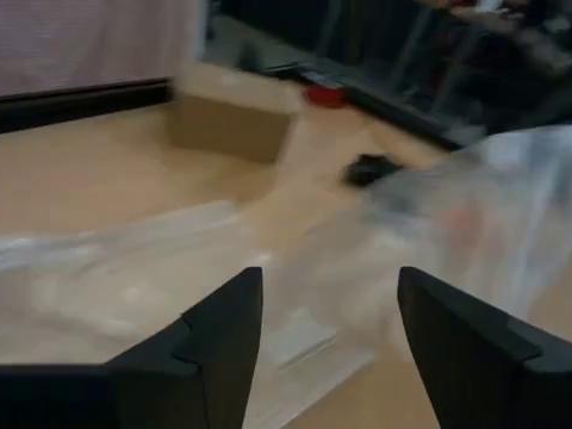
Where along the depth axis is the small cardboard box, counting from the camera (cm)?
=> 33.6
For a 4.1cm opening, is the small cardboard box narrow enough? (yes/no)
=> no
